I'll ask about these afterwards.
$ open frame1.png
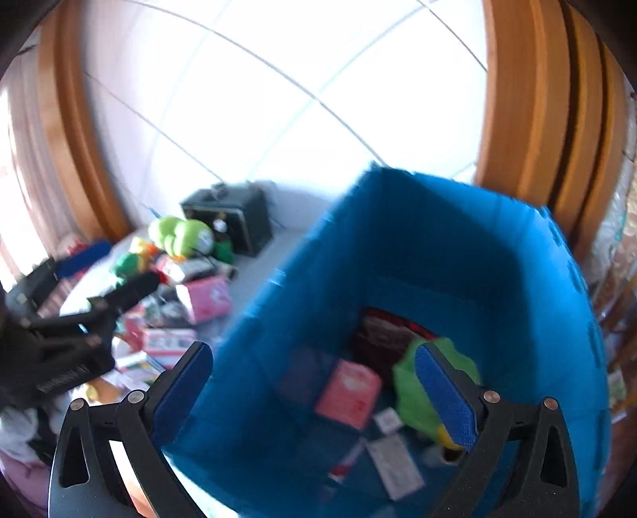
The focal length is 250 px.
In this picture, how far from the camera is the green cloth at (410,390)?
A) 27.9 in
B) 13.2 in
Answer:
B
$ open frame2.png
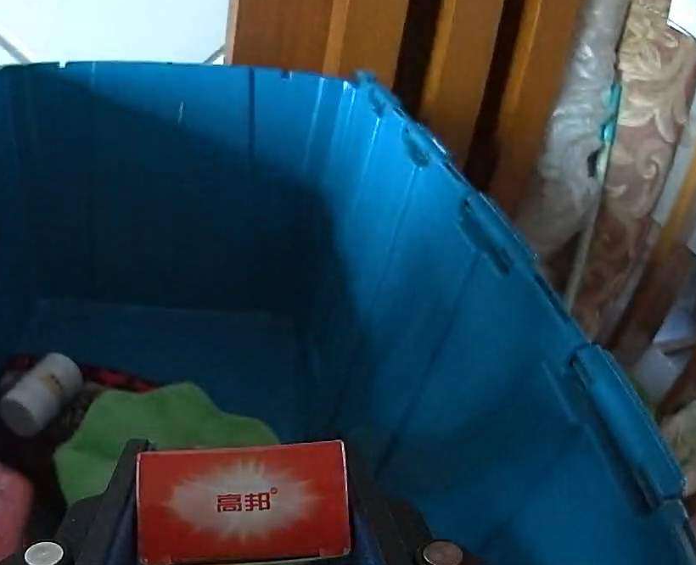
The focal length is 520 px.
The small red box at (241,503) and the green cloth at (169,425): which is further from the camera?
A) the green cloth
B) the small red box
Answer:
A
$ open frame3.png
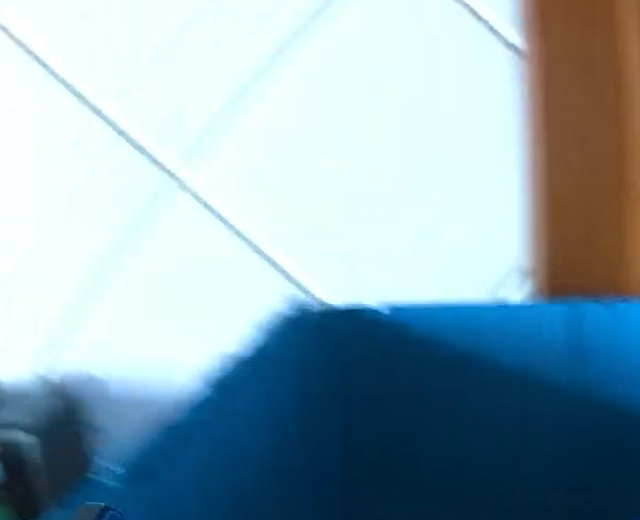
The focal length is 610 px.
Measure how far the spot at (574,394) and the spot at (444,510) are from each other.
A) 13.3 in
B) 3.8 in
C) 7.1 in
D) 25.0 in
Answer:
C
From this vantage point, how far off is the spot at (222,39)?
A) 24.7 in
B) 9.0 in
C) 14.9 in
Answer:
A
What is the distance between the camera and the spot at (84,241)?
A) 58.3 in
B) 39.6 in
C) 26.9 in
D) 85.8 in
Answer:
C
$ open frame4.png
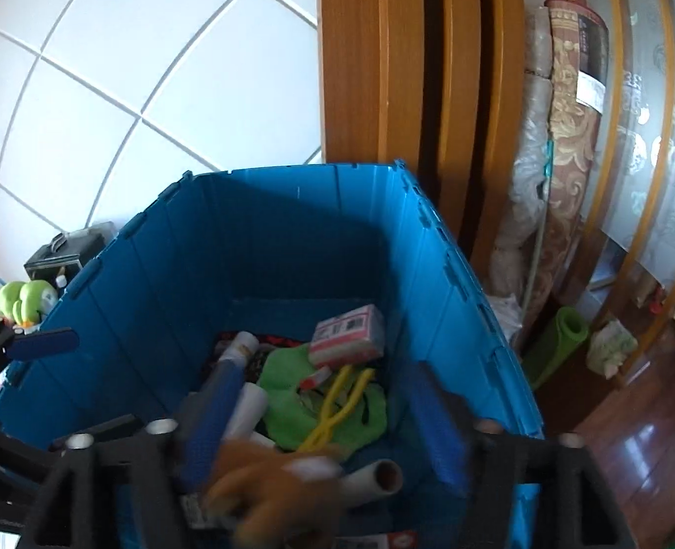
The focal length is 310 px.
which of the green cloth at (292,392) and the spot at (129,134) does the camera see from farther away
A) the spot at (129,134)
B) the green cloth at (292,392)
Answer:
A
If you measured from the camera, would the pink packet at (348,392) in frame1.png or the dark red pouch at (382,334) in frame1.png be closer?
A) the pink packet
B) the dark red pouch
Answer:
A
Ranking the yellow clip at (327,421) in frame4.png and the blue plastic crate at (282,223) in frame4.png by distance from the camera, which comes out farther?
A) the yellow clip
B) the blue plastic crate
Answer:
B
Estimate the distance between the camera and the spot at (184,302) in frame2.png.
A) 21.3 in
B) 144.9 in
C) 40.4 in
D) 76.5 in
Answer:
A
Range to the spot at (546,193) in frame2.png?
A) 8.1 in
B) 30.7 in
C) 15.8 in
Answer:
B
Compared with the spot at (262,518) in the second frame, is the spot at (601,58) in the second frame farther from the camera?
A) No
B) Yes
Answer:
B
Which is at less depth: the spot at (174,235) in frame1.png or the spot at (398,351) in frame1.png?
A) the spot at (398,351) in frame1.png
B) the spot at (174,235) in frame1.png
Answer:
A
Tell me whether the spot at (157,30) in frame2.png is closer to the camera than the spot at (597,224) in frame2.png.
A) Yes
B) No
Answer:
A
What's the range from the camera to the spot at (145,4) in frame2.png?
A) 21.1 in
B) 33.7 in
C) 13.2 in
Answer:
A
